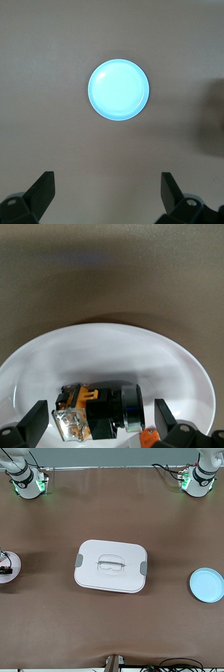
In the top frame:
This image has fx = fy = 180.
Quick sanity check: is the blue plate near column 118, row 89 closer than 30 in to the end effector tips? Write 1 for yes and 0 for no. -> 1
